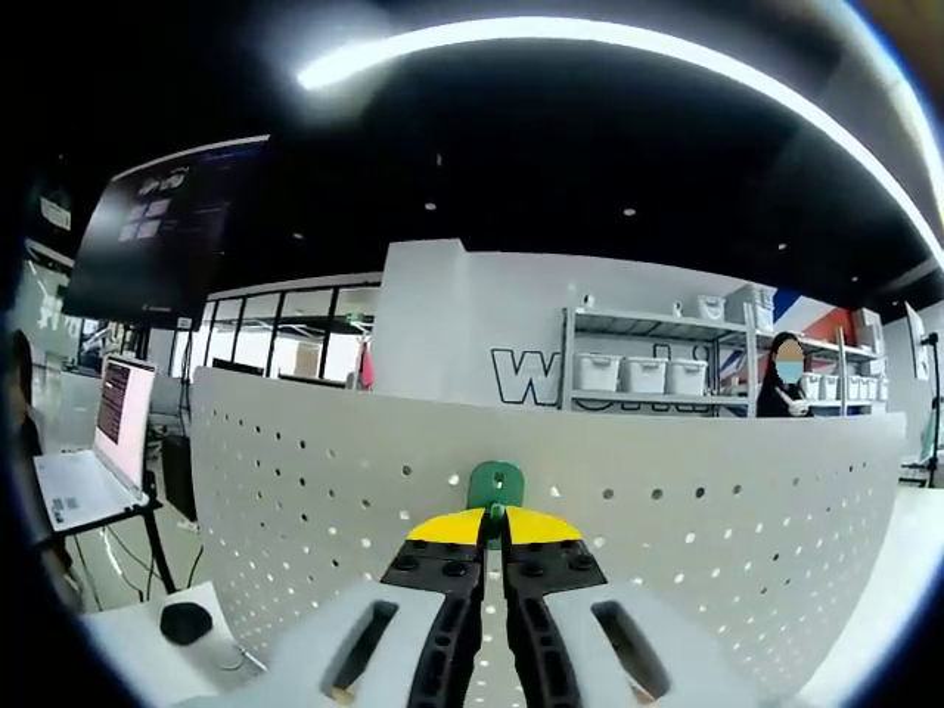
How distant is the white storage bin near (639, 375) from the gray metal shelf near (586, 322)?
56.0 cm
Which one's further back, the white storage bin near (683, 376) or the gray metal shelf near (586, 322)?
The gray metal shelf
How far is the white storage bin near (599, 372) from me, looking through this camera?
195.3 cm
